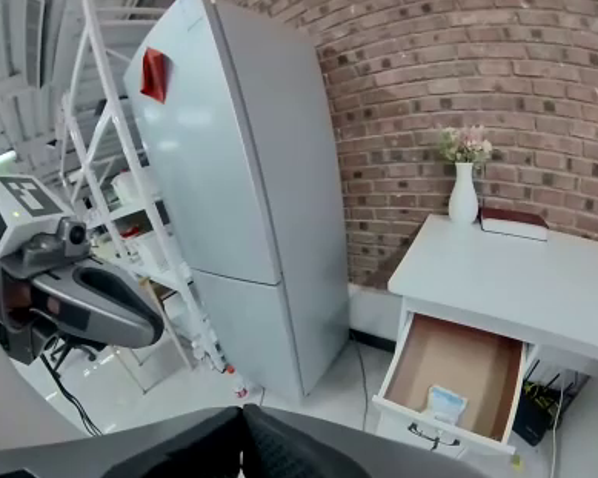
Based on this photo, what's the distance between the point at (431, 251) and the point at (109, 132)?
A. 35.2 inches
B. 58.0 inches
B.
Based on this photo, what's the distance between the point at (300, 97) and the point at (332, 222)?
A. 40.8 inches
B. 19.9 inches
C. 171.4 inches
D. 83.6 inches
B.
Based on this photo, what's the distance between the point at (357, 341) and the point at (156, 249)?
A. 93.8 inches
B. 52.0 inches
C. 169.4 inches
B.
Between the point at (109, 132) and the point at (246, 132), which is at greater depth?
A. the point at (246, 132)
B. the point at (109, 132)
B.
The point at (300, 97) or the point at (156, 249), farther from camera?
A. the point at (156, 249)
B. the point at (300, 97)
A.
